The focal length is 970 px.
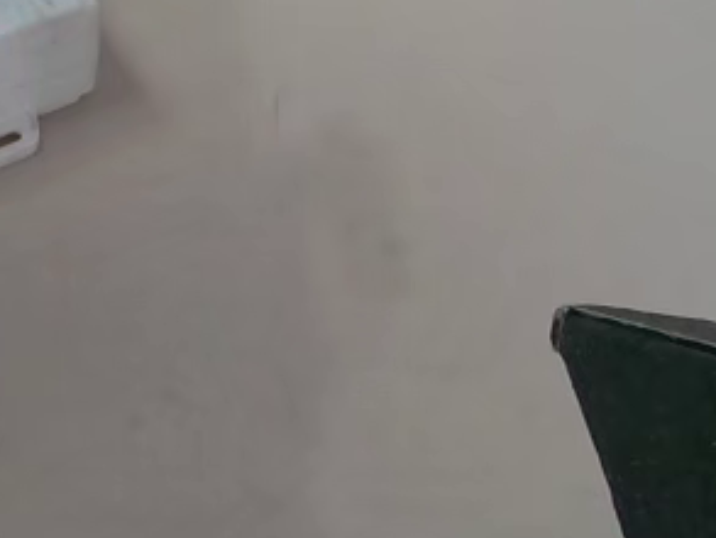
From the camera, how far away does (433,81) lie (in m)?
0.243

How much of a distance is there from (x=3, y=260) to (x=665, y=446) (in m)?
0.133

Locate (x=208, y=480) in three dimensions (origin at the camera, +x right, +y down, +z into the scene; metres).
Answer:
(-0.026, 0.037, 0.171)

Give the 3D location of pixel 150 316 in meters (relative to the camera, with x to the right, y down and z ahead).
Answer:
(-0.040, 0.009, 0.185)

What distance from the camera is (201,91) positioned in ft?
0.715

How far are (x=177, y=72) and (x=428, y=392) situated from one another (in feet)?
0.299

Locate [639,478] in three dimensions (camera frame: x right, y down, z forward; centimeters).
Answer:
(2.5, 1.9, 9.4)

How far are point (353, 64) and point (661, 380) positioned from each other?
0.161 m

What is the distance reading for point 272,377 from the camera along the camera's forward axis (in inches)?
7.32

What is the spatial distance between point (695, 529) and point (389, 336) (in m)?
0.116

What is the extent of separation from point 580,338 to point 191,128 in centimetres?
12.7

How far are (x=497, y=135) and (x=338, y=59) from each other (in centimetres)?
4.2

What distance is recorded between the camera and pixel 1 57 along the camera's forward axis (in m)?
0.181

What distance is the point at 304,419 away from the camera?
18.3 centimetres

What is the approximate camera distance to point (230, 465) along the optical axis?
17.4 cm

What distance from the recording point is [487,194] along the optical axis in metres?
0.228

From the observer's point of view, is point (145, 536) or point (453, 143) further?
point (453, 143)

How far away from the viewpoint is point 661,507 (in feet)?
0.298

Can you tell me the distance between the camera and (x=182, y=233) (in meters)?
0.197
